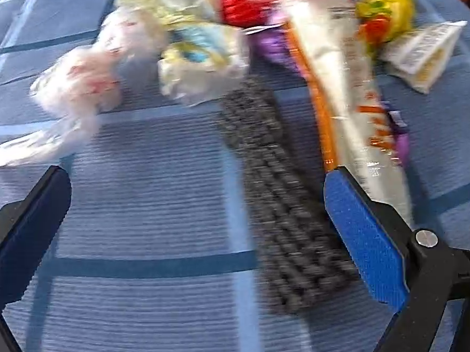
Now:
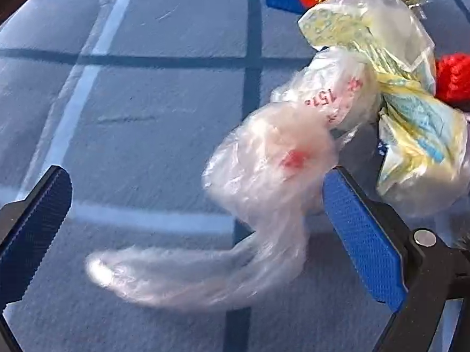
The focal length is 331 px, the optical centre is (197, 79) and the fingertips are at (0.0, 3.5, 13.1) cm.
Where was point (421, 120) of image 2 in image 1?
[199, 40]
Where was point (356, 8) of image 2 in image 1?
out of view
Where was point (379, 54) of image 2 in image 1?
[160, 4]
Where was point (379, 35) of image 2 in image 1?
out of view
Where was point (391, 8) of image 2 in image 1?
out of view
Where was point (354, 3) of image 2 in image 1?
out of view
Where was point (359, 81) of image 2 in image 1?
[132, 22]
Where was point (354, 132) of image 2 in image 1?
[139, 55]
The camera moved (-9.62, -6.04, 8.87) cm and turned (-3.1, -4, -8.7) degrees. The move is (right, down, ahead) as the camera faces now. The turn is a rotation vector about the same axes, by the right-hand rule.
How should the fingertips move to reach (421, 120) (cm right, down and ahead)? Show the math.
Same point in image 1: (199, 40)
Lens distortion: too large to triangulate
Estimated depth ≈ 14.4 cm
Right of the camera ≈ 11.8 cm
Down from the camera ≈ 2.2 cm
Offset = (right, down, depth) − fingertips = (11.8, 2.2, 14.4) − (0.0, 3.5, 13.1) = (11.8, -1.3, 1.3) cm
Is that point where the fingertips would close? no
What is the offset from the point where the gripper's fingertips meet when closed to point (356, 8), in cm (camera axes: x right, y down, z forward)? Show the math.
Same point in image 1: out of view, so can't triangulate
Estimated depth ≈ 16.5 cm
Right of the camera ≈ 8.8 cm
Down from the camera ≈ -4.0 cm
Offset = (right, down, depth) − fingertips = (8.8, -4.0, 16.5) − (0.0, 3.5, 13.1) = (8.8, -7.5, 3.4) cm
Is that point where the fingertips would close? no
